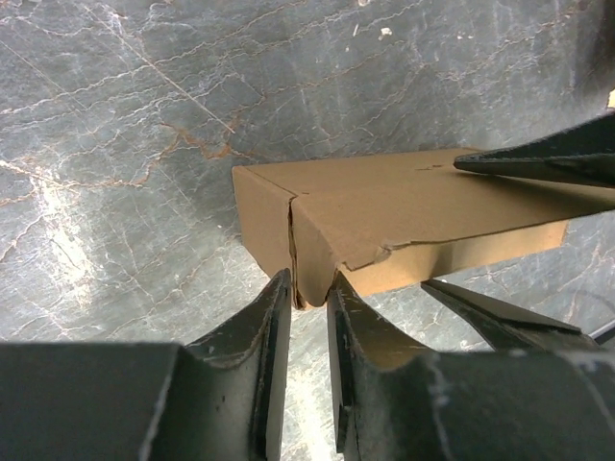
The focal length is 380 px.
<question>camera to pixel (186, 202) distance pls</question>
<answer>0.220 meters</answer>
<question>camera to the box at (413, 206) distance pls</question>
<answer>0.150 meters</answer>
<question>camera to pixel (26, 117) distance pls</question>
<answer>0.180 meters</answer>
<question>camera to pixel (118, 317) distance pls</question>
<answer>0.219 meters</answer>
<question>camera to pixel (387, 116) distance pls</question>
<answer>0.263 meters</answer>
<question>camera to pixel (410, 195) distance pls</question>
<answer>0.161 meters</answer>
